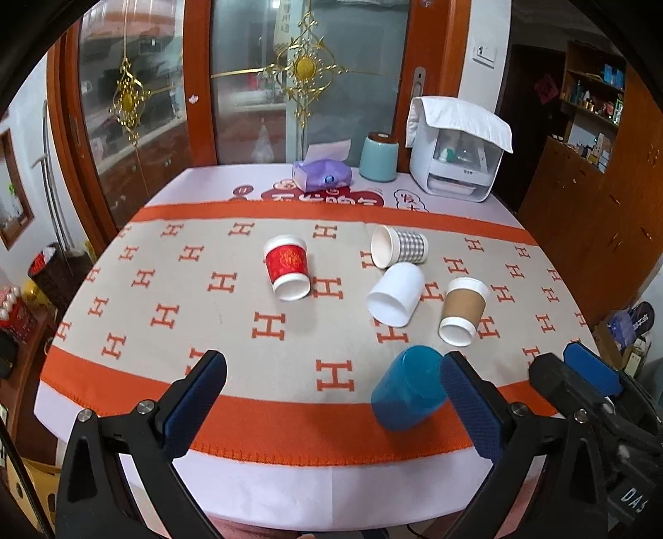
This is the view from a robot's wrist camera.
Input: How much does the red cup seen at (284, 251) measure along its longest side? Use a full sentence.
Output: Along its longest axis, the red cup seen at (284, 251) measures 10.0 cm.
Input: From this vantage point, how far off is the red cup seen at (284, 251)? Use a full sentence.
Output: The range from the camera to the red cup seen at (284, 251) is 36.9 cm.
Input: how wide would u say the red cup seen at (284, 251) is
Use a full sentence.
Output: The red cup seen at (284, 251) measures 5.9 cm across.
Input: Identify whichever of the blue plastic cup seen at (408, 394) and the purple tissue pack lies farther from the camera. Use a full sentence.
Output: Of the blue plastic cup seen at (408, 394) and the purple tissue pack, the one sitting further away is the purple tissue pack.
